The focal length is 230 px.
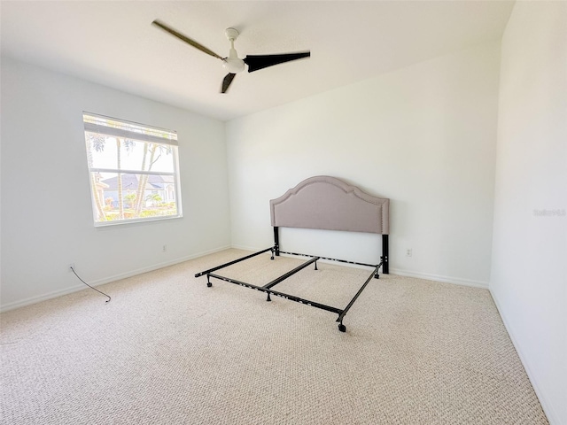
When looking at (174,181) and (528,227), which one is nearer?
(528,227)

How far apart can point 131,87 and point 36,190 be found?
1.73m

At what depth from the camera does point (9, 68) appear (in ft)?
7.83

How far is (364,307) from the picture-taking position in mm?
2252

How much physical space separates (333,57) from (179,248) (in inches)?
145

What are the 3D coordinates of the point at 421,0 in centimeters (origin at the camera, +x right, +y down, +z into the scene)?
(110, -169, 180)

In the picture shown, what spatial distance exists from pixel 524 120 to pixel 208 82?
3.24 metres

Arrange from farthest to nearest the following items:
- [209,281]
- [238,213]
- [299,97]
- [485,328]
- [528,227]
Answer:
1. [238,213]
2. [299,97]
3. [209,281]
4. [485,328]
5. [528,227]

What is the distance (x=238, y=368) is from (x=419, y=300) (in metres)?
1.90

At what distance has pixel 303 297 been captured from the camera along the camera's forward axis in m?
2.50

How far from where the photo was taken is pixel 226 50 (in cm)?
235

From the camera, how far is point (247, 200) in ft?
14.9

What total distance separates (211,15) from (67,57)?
1.75 m

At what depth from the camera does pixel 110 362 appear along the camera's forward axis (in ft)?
5.36

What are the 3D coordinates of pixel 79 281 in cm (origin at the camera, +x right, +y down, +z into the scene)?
(-262, 88, 290)

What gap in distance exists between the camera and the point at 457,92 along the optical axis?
256 centimetres

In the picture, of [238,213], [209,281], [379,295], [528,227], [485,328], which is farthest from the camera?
[238,213]

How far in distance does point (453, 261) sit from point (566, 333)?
187 centimetres

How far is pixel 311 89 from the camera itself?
3342 millimetres

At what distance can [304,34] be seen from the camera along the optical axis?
85.0 inches

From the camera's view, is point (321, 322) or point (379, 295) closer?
point (321, 322)

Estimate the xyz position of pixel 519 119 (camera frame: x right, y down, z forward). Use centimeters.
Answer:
(180, -71, 173)

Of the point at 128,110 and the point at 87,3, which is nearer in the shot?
the point at 87,3
